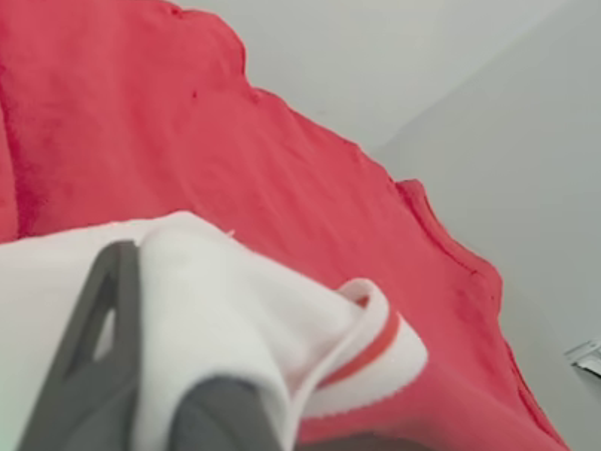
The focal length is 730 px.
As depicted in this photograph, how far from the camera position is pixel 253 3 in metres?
0.631

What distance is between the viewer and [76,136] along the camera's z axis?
210 mm

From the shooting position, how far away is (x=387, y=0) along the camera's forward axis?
685 millimetres

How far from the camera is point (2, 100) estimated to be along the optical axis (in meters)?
0.202

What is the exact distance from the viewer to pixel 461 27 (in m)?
0.750

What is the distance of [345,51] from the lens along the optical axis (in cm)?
72.1
